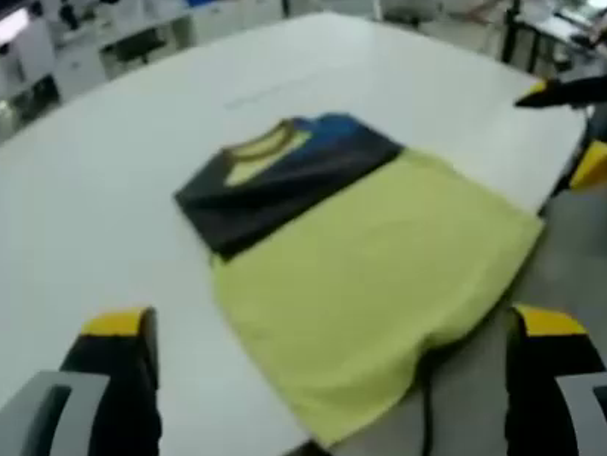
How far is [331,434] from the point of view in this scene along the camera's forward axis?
22.1 cm

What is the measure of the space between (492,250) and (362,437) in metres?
0.25

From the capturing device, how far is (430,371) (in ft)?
0.84

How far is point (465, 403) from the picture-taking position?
225 millimetres

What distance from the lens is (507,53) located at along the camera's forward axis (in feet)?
2.68

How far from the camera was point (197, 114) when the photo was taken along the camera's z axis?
0.62 metres

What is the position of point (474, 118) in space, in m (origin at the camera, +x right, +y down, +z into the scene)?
(0.328, -0.202, 0.512)

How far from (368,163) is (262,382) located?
32.5 centimetres

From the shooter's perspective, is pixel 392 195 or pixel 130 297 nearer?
pixel 130 297

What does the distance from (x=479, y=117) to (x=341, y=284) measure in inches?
17.56

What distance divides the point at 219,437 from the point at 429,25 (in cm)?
453.1

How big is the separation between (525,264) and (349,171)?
0.27m

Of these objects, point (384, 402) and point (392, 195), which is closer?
point (384, 402)

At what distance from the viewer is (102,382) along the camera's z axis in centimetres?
6.0

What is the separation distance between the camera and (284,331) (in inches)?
11.69

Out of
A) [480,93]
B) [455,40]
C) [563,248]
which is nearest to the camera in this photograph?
[563,248]

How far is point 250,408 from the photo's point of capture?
252 millimetres

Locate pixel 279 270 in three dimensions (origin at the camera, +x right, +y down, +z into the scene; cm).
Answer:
(-2.6, 4.7, 34.6)

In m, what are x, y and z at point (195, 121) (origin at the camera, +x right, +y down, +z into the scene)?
(-0.226, -0.211, 0.595)

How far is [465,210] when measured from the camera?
37.0cm

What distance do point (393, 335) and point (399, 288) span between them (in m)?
0.05

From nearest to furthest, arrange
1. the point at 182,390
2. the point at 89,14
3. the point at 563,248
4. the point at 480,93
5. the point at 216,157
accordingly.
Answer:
the point at 182,390 < the point at 563,248 < the point at 216,157 < the point at 480,93 < the point at 89,14
